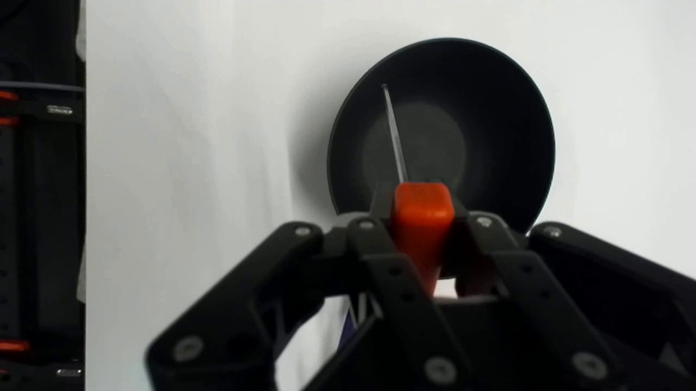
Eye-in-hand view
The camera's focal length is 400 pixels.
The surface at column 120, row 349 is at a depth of 329 millimeters.
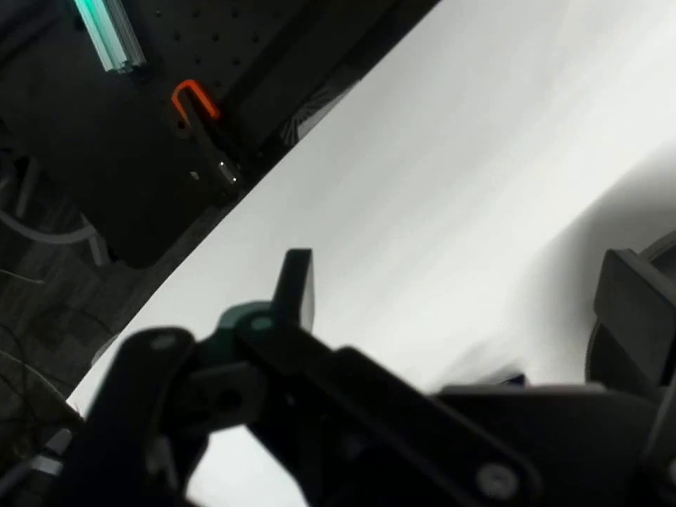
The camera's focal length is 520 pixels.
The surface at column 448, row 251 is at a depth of 347 millimeters.
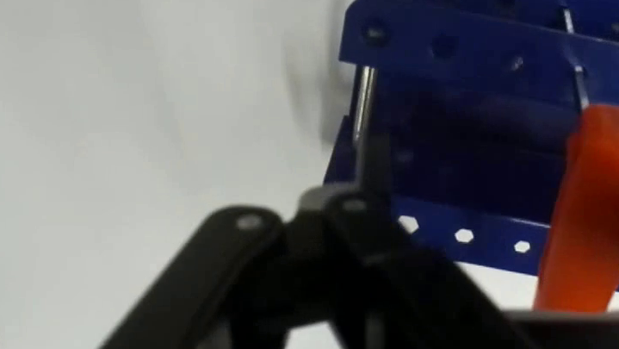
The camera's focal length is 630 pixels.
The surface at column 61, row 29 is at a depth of 318 millimeters.
